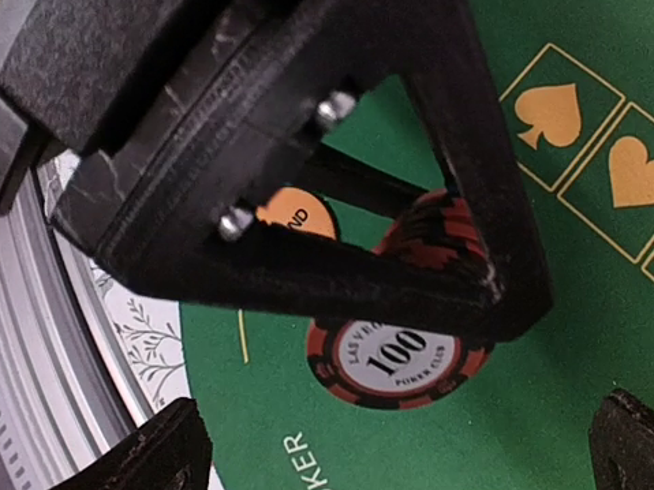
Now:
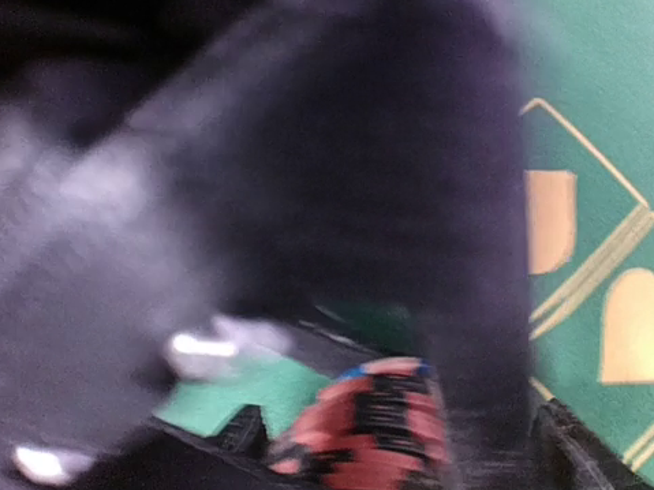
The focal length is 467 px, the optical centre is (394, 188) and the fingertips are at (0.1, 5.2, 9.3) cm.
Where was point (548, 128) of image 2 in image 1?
[557, 61]
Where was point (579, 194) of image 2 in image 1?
[582, 97]
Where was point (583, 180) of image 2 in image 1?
[582, 88]
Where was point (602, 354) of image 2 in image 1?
[611, 189]
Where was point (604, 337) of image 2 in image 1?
[610, 179]
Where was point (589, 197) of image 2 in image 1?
[588, 98]
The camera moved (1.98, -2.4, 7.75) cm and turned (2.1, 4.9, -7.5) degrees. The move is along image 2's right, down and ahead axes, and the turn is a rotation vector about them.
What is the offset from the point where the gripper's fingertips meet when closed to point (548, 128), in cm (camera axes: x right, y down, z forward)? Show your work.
Match in image 1: (557, 61)
Lens distortion: too large to triangulate
Depth ~ 12.3 cm
Right of the camera = (x - centre x) * depth / focal length = (548 - 394) * 12.3 / 467 = 4.1 cm
Down from the camera = (y - centre y) * depth / focal length = (128 - 188) * 12.3 / 467 = -1.6 cm
From the fingertips = (right, down, depth) - fingertips = (4.1, -1.6, 12.3) - (0.1, 5.2, 9.3) = (4.0, -6.8, 3.0) cm
Between the fingers? no
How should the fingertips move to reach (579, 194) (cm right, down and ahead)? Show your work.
Match in image 1: (582, 97)
Lens distortion: too large to triangulate
Depth ~ 11.7 cm
Right of the camera ~ 4.9 cm
Down from the camera ~ 0.1 cm
From the fingertips = (right, down, depth) - fingertips = (4.9, 0.1, 11.7) - (0.1, 5.2, 9.3) = (4.8, -5.1, 2.4) cm
Between the fingers? no
